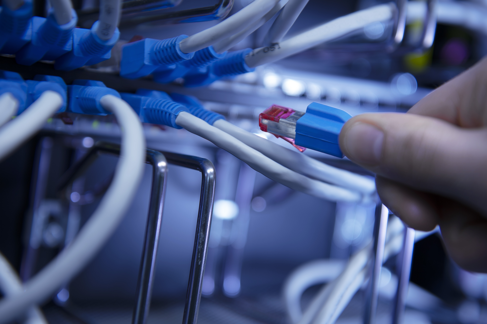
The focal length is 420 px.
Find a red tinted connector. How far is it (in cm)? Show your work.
Location: (282, 125)
Endpoints: (264, 110), (305, 148)
Size in pixels = √((305 - 264)² + (148 - 110)²) = 56 px
Physical size ≈ 2.1 cm
Depth = focal length · physical size / size in pixels = 420 · 2.1 / 56 = 15.8 cm
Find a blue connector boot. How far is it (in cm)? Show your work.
Location: (150, 56)
Endpoints: (120, 64), (193, 52)
Size in pixels = √((193 - 120)² + (64 - 52)²) = 74 px
Physical size ≈ 3.0 cm
Depth = focal length · physical size / size in pixels = 420 · 3.0 / 74 = 17.0 cm
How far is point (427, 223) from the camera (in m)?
0.149
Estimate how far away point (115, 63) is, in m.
0.186
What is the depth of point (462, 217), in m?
0.150
